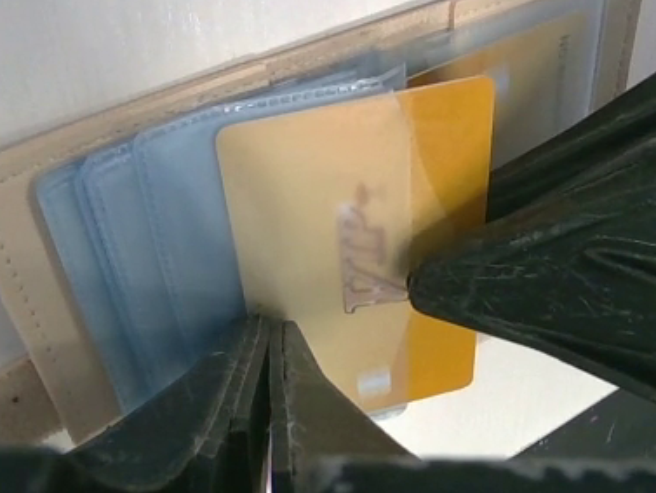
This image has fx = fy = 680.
**Depth to the spot at (378,185), please. (Unit: m)**
0.140 m

**What's nearer the camera in this picture, the spot at (133,471) or the spot at (368,321)?**
the spot at (133,471)

**Please report the distance between the lens and the spot at (421,452). (Unit: m)**
0.231 m

**What's the range from the camera to the spot at (213,283) (m)?**
0.138 m

**Range to the spot at (564,410) (m)?**
0.276 m

